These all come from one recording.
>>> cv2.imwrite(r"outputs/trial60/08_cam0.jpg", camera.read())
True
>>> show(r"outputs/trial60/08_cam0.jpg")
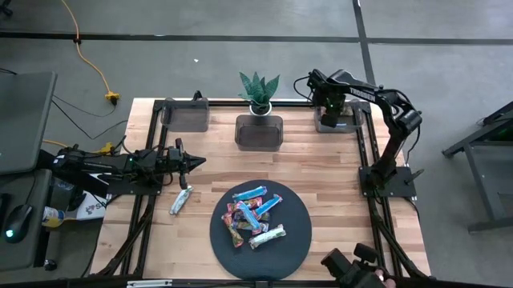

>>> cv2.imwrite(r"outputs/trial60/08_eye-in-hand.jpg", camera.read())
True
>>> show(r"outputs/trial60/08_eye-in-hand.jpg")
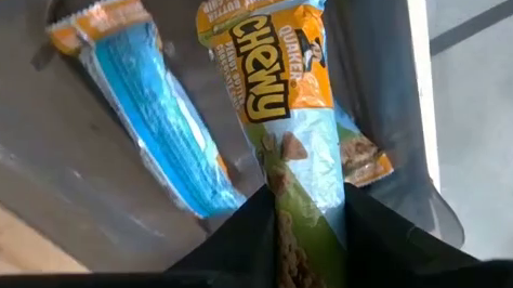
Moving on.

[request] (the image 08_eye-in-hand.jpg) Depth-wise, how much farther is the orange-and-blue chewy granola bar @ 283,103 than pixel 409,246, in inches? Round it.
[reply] 1
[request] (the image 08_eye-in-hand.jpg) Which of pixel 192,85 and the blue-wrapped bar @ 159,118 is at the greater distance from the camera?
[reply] pixel 192,85
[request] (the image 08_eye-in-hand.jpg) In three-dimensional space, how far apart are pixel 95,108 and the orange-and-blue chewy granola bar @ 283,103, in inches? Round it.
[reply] 5
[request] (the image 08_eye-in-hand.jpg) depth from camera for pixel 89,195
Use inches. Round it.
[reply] 8
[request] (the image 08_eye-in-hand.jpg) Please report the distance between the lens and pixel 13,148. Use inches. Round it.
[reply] 7
